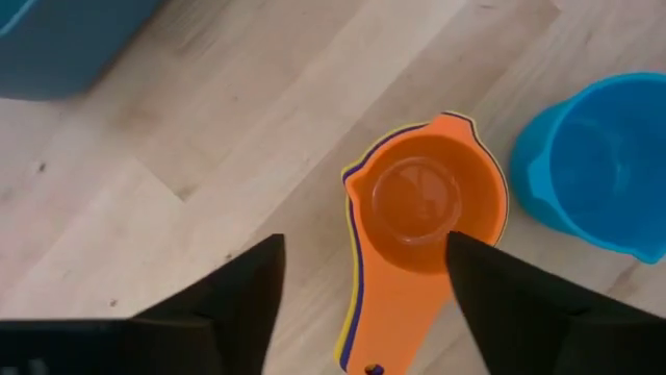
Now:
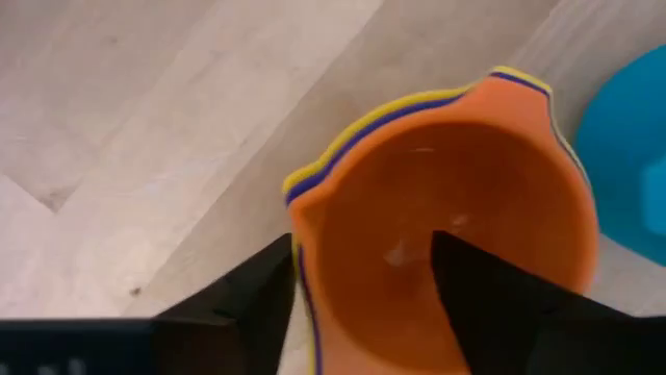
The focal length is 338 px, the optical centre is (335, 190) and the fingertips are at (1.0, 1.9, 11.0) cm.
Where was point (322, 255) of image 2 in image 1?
[362, 210]
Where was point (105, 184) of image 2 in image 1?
[218, 184]
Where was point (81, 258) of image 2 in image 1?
[196, 233]
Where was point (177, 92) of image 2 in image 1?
[269, 129]
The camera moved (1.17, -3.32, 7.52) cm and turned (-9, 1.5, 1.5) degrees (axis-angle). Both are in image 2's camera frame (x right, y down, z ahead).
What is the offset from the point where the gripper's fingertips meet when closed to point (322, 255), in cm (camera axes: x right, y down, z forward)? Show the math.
Match in image 1: (362, 210)
Lens distortion: small
Corrected for the turn = (362, 210) rotated by (9, -1.5, -1.5) degrees = (353, 156)
Disparity in y = 156 - 255 = -99 px
Pixels from centre = 156 - 190 = -34 px
Depth = (focal length * move down - pixels from centre * move ahead) / disparity = (338 * (-3.32) - (-34) * 7.52) / (-99) = (-1122.16 - (-255.68)) / (-99) = -866.48 / (-99) = 8.8 cm
Right of the camera = (x - centre x) * depth / focal length = (322 - 335) * 8.8 / 338 = -0.3 cm
Down from the camera = (y - centre y) * depth / focal length = (255 - 190) * 8.8 / 338 = 1.7 cm
From the fingertips = (right, down, depth) - fingertips = (-0.3, 1.7, 8.8) - (1.0, 1.9, 11.0) = (-1.3, -0.2, -2.2) cm
Between the fingers? yes
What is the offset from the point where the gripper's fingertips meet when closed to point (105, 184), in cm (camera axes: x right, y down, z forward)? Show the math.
Match in image 1: (218, 184)
Lens distortion: small
Corrected for the turn = (218, 184) rotated by (9, -1.5, -1.5) degrees = (205, 133)
Disparity in x = 205 - 105 = 100 px
Pixels from centre = 205 - 335 = -130 px
Depth = (focal length * move right - pixels from centre * move ahead) / disparity = (338 * 1.17 - (-130) * 7.52) / 100 = (395.46 - (-977.6)) / 100 = 1373.06 / 100 = 13.7 cm
Right of the camera = (x - centre x) * depth / focal length = (105 - 335) * 13.7 / 338 = -9.3 cm
Down from the camera = (y - centre y) * depth / focal length = (184 - 190) * 13.7 / 338 = -0.2 cm
From the fingertips = (right, down, depth) - fingertips = (-9.3, -0.2, 13.7) - (1.0, 1.9, 11.0) = (-10.3, -2.1, 2.7) cm
Between the fingers? no
